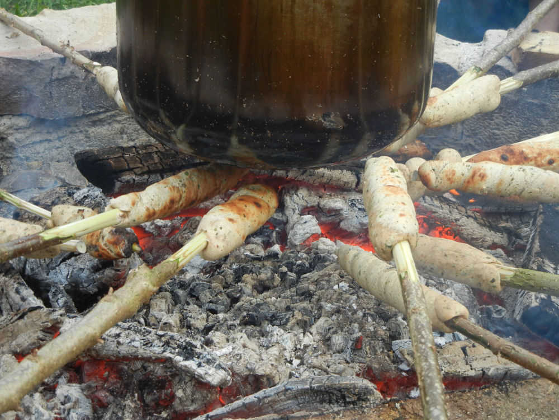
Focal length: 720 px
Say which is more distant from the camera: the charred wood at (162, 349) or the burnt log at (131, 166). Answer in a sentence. Comparing how far the charred wood at (162, 349) and the burnt log at (131, 166) are from the camera, the farther is the burnt log.
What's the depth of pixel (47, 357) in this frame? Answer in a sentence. Judging by eye, pixel (47, 357) is 60.5 cm from the camera.
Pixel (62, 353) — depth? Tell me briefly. The camera depth at pixel (62, 353) is 61.2 cm.
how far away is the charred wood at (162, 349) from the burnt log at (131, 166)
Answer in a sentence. The actual distance between the burnt log at (131, 166) and the charred wood at (162, 349) is close to 34.2 cm.
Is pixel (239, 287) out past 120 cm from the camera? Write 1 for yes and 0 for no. 0
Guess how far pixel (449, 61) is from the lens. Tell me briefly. The camera's distance to pixel (449, 61) comes out to 112.6 cm.
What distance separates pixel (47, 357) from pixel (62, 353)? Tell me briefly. The distance of pixel (47, 357) from pixel (62, 353) is about 1.3 cm.
